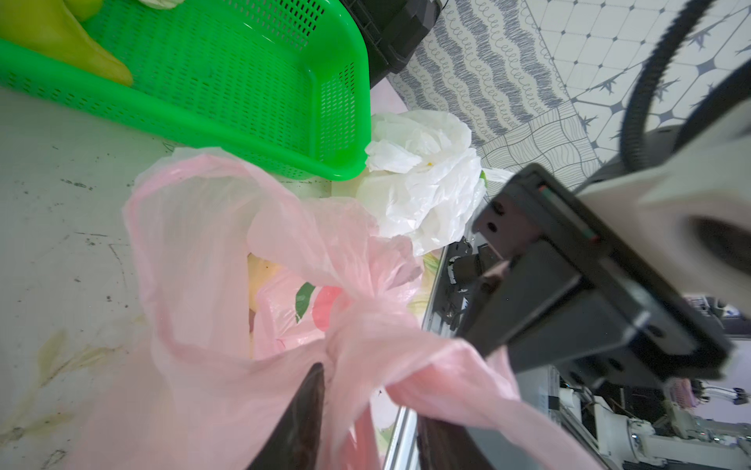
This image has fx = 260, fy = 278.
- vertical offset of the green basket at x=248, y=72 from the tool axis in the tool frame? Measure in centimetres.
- The gripper should go 10.3 centimetres up.
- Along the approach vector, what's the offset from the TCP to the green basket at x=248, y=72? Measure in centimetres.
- Roughly 35.2 centimetres ahead of the tips.
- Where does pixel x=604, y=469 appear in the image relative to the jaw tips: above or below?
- Pixel x=604, y=469 appears below the jaw tips in the image.
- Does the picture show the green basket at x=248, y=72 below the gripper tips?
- No.
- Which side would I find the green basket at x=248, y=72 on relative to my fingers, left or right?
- Left, judging by the image.
